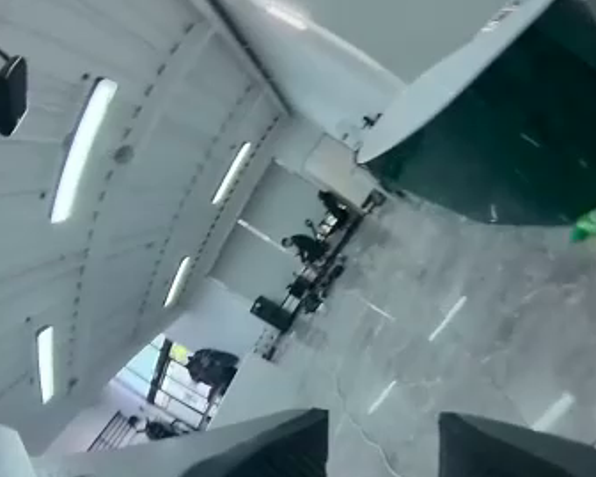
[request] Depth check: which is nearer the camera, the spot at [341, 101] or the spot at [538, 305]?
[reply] The spot at [538, 305] is closer to the camera.
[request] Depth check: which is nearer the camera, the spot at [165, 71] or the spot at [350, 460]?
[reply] The spot at [350, 460] is closer to the camera.
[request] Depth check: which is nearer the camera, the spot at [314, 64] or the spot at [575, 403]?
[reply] The spot at [575, 403] is closer to the camera.
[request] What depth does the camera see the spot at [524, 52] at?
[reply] About 33.7 centimetres.
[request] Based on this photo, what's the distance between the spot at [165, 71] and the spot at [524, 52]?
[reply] It comes to 330.8 centimetres.
